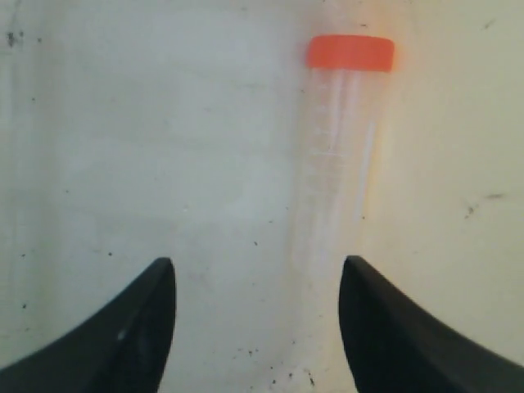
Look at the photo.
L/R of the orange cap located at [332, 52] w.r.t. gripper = right
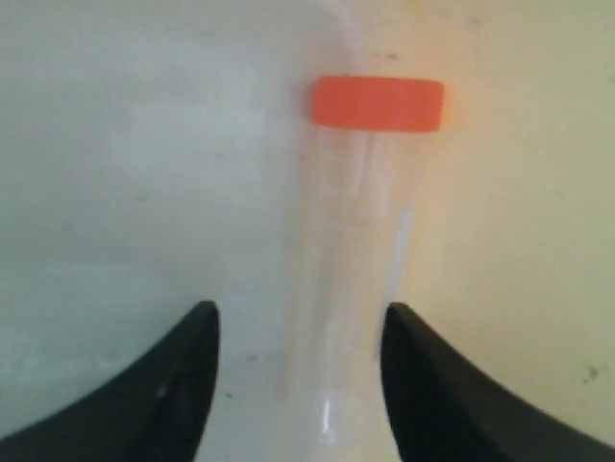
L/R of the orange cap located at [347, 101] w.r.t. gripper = right
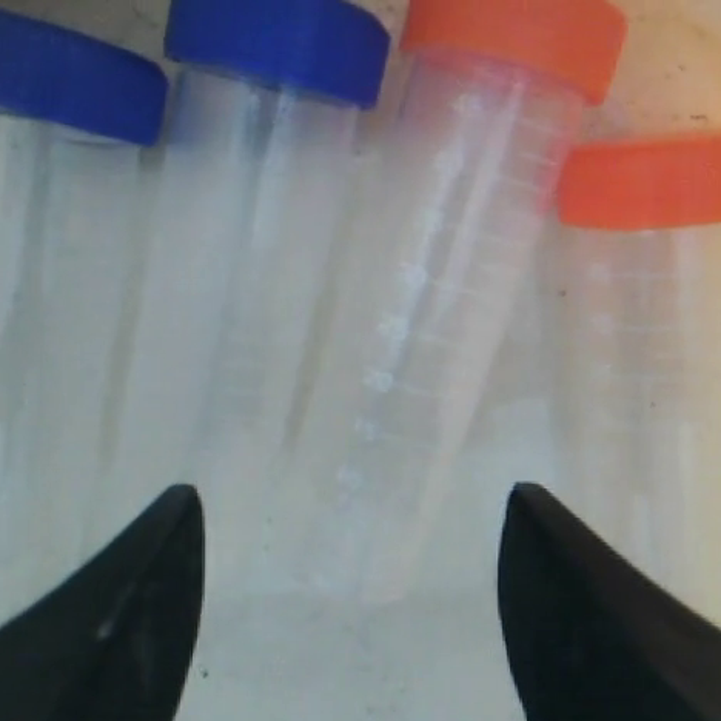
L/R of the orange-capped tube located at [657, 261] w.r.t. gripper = right
